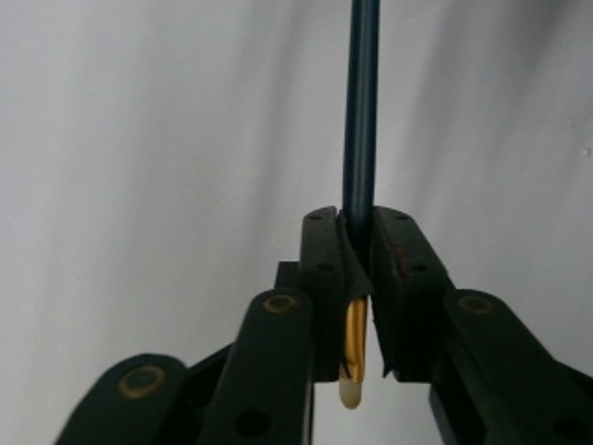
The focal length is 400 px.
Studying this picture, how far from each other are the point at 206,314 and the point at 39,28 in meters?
0.14

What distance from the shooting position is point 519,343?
60mm

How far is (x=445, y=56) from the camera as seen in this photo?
0.537 ft

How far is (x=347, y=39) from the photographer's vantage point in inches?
6.53

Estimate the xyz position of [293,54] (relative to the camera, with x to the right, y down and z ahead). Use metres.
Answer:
(-0.001, -0.070, 0.169)

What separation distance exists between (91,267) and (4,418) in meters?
0.10

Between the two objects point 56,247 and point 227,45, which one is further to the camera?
point 56,247

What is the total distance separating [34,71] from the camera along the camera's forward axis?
17.9cm

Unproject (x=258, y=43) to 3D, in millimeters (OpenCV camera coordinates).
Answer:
(-16, -75, 169)

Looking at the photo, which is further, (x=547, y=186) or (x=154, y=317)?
(x=154, y=317)

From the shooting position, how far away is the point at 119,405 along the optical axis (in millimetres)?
53

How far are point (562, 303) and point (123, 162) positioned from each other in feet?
0.70

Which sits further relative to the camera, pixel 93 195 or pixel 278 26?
pixel 93 195

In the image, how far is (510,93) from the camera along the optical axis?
0.540 ft

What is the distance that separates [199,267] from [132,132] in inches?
2.66

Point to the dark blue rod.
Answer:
(362, 112)

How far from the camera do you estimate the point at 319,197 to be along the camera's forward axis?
180mm

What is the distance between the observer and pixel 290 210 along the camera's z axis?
18.2 cm
